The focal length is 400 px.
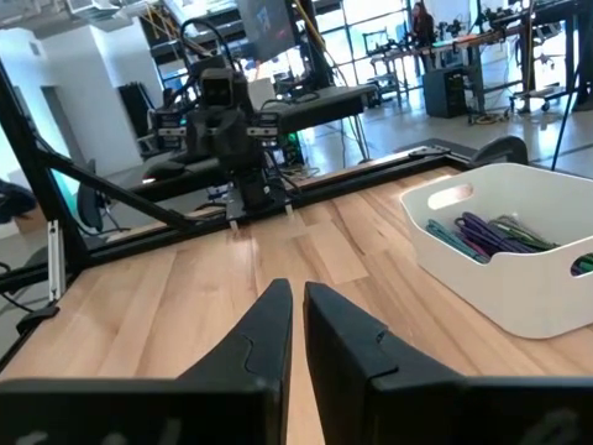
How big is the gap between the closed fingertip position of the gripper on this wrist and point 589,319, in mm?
322

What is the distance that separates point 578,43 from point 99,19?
4882 mm

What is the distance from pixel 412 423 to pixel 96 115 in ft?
17.92

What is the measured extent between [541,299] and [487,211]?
0.643 feet

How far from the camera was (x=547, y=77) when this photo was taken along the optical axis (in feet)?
13.39

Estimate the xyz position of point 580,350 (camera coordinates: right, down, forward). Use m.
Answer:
(0.210, 0.095, 0.312)

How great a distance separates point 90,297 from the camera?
0.61 metres

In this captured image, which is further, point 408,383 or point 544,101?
point 544,101

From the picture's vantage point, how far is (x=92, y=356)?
1.486ft

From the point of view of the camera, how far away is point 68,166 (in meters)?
0.67

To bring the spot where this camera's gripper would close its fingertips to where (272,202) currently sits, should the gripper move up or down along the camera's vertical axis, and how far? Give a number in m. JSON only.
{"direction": "up", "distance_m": 0.058}

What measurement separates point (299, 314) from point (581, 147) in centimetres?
332.7

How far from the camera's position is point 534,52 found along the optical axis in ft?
13.19

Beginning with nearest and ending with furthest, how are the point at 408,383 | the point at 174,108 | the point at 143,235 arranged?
1. the point at 408,383
2. the point at 174,108
3. the point at 143,235

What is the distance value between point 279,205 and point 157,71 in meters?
4.71

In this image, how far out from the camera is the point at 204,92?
1.872 ft

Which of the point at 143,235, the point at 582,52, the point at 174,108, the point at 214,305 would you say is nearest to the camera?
the point at 214,305

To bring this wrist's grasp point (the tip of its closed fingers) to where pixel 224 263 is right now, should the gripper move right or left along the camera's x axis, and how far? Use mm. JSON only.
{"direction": "left", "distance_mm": 114}

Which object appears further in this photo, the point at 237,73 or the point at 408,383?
the point at 237,73

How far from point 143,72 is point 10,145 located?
15.248 feet

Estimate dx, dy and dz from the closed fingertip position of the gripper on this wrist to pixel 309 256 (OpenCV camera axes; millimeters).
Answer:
(15, 28, 456)

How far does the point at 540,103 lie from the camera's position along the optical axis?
160.56 inches

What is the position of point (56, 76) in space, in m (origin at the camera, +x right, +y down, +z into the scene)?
(-2.864, -1.747, 4.539)

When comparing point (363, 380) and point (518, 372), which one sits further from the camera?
point (518, 372)

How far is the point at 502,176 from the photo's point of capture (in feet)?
1.57

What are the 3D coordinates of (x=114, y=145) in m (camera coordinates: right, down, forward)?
(-2.276, -0.964, 4.827)

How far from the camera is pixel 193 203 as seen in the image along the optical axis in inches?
39.88
